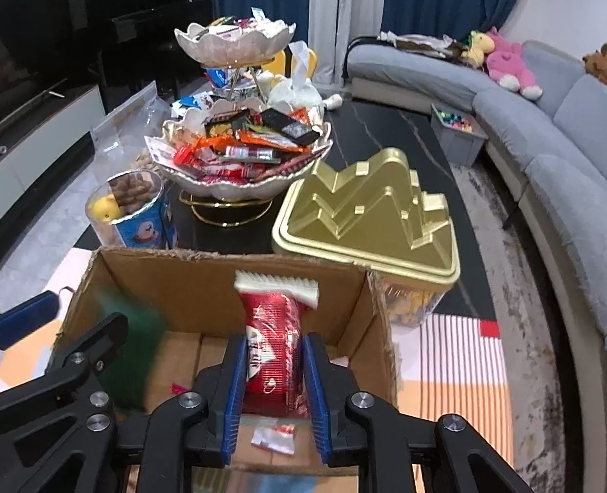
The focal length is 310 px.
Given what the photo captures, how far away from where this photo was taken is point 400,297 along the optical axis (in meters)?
0.329

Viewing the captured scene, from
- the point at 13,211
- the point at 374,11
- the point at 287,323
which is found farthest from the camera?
the point at 374,11

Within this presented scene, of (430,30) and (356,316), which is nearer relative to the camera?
(356,316)

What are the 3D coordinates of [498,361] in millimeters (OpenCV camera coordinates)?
(270, 151, 337)

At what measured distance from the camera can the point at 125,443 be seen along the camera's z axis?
0.055 metres

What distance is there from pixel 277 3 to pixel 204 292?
239.8cm

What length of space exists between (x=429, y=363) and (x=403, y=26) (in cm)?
248.4

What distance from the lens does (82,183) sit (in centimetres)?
121.4

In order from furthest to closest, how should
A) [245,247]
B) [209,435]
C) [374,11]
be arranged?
1. [374,11]
2. [245,247]
3. [209,435]

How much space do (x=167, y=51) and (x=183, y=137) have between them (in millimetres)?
1556

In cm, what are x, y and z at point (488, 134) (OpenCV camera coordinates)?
(95.1, -57.1, 129.2)

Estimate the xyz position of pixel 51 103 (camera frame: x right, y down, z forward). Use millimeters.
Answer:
(-1267, -767, 1054)

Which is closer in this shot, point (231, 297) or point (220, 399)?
point (220, 399)

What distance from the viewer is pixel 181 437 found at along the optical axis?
0.056 metres

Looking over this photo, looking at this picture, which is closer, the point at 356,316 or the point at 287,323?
the point at 287,323

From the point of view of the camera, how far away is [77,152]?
46.39 inches

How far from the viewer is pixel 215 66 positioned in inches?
16.03

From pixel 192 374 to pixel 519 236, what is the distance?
1.395 meters

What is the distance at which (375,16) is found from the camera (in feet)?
6.071

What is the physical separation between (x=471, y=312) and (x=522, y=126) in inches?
44.98

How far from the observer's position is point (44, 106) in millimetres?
1029

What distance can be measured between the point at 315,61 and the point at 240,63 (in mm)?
780

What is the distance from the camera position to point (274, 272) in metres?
0.238
